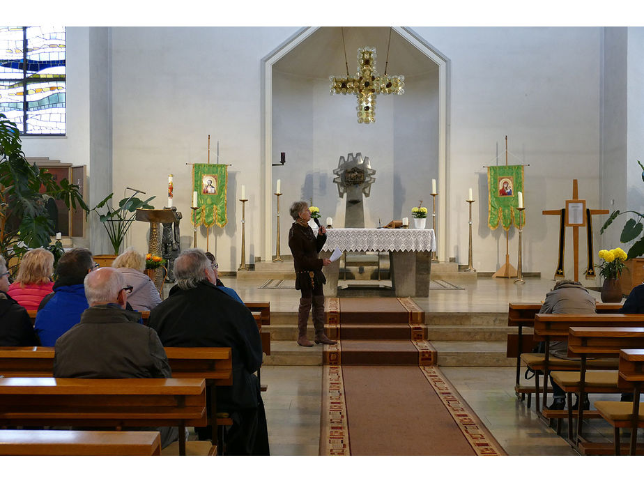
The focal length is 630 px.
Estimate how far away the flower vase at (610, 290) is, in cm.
677.3
